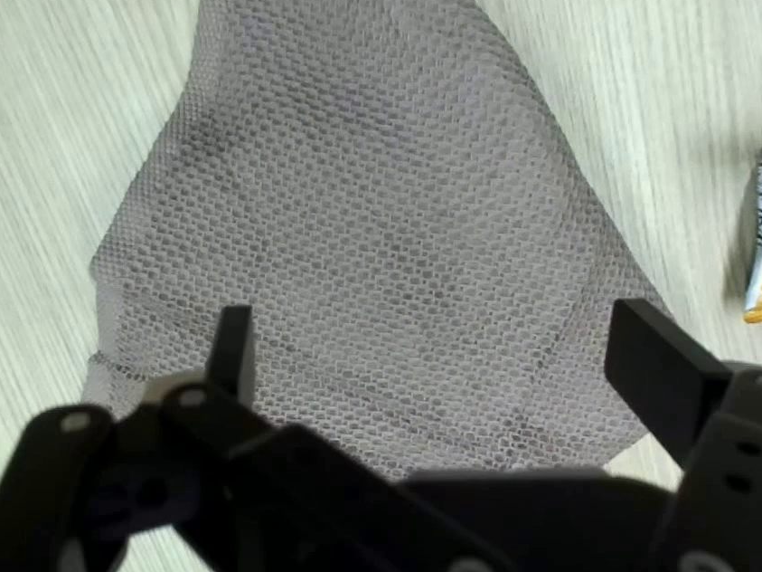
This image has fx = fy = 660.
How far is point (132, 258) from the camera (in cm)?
33.2
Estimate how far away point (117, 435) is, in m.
0.112
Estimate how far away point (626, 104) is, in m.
0.305
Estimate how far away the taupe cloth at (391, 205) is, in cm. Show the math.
True size ≈ 23.6 cm
Endpoints: (134, 181), (612, 226)
Size in pixels = √((612 - 134)² + (226 - 181)²) = 480 px
Depth = focal length × true size / size in pixels = 660 × 23.6 / 480 = 32.5 cm
